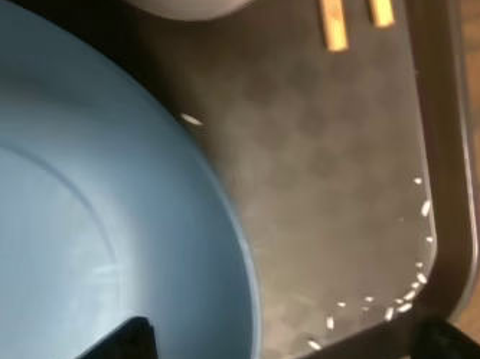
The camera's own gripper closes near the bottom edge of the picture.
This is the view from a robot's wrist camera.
[request] Say whether the arm needs to shift left or right to align with the blue plate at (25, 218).
[reply] left
[request] Tell me how much farther the gripper must advance to line up with the blue plate. Don't use digits.
[reply] seven centimetres
